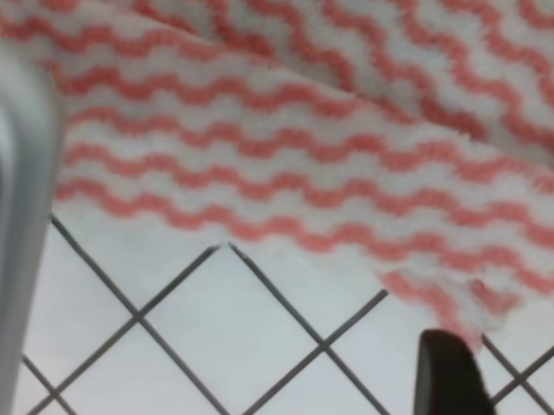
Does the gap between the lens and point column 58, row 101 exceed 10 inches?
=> no
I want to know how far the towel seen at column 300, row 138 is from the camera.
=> 7.8 inches
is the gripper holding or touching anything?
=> can't tell for sure; the cloth is close to the dark tip at the bottom
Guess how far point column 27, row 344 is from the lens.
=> 8.6 inches
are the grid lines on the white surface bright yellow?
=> no, they're dark grey or black
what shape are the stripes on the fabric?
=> wavy, zigzag-like lines
